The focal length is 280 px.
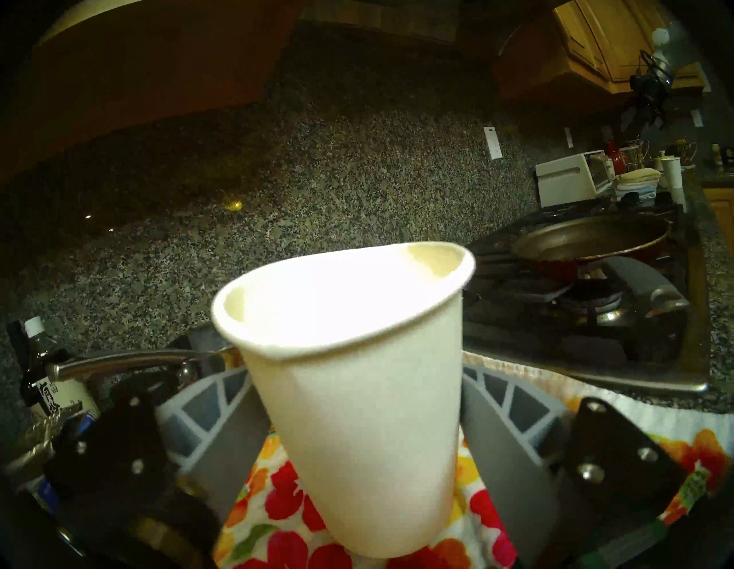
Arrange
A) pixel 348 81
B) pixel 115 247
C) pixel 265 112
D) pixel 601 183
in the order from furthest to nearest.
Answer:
pixel 601 183
pixel 348 81
pixel 265 112
pixel 115 247

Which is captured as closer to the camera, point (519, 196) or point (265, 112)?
point (265, 112)

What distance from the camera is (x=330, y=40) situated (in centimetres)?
57.3

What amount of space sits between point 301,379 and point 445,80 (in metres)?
1.00

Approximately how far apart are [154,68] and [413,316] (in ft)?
1.60

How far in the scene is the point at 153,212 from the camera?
417 millimetres

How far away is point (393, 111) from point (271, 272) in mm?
727

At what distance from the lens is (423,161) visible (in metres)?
0.73

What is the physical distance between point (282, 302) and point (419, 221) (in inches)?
26.18

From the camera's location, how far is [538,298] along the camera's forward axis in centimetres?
31.8

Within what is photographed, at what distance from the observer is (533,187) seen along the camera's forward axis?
1050 mm

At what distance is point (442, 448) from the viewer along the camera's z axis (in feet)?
0.27

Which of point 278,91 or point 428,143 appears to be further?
point 428,143

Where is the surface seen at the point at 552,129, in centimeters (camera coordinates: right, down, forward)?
(89.2, -74.9, 118.0)

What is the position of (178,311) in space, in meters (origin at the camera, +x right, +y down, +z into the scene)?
(-0.317, 0.044, 0.441)

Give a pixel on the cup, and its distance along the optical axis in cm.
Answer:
(357, 397), 6.2 cm

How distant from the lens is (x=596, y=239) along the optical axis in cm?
37.8

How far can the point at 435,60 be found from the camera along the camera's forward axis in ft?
2.48
